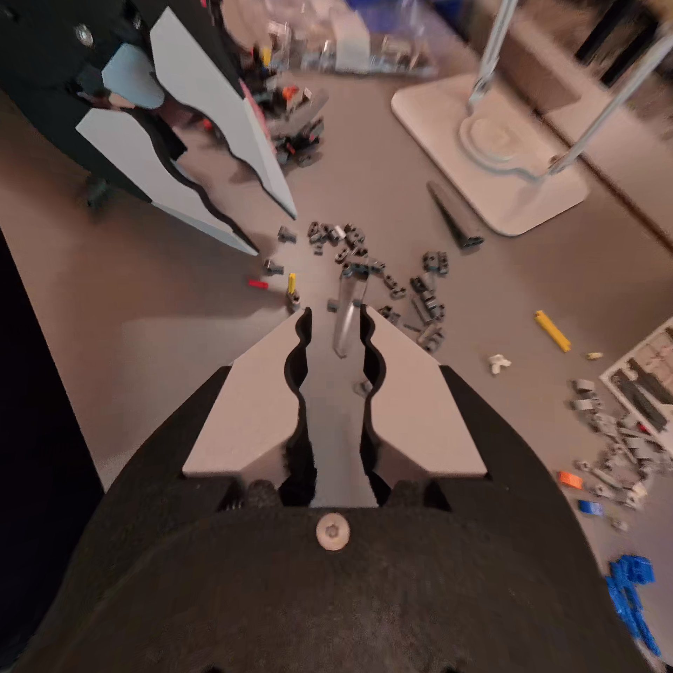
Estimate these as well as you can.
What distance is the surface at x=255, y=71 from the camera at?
~26.3 centimeters
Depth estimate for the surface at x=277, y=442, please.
~6.9 centimeters
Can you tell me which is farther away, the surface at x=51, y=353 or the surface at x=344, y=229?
the surface at x=344, y=229
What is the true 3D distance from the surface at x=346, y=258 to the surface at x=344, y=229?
~4.1 centimeters
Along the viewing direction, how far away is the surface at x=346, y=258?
~24.1 centimeters
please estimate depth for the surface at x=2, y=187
~22.2 centimeters
